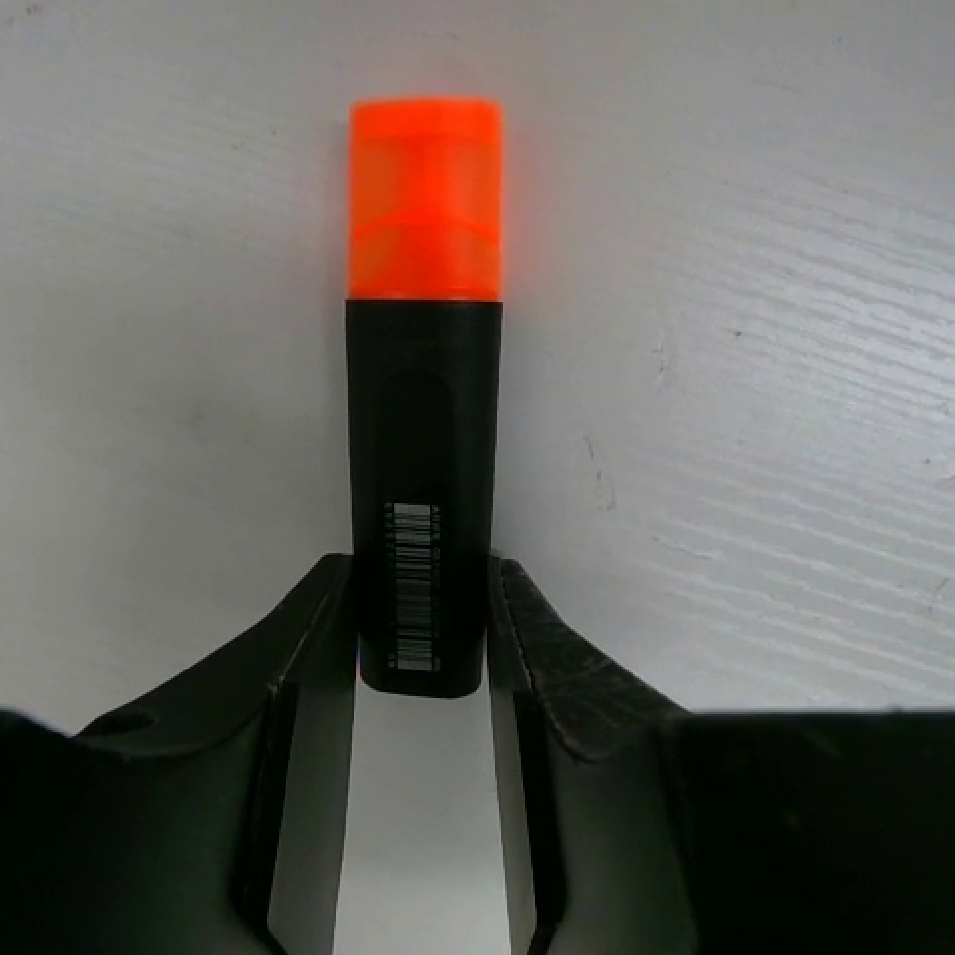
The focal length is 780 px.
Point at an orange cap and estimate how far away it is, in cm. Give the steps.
Location: (424, 233)
Edges: (424, 298), (427, 99)
Span in the image = √((427 - 424)² + (298 - 99)²) = 199 px
Physical span ≈ 3.1 cm
Distance = focal length · physical span / span in the image = 780 · 3.1 / 199 = 12.2 cm
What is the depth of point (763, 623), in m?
0.147
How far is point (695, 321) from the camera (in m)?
0.139
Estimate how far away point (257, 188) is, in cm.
14.6
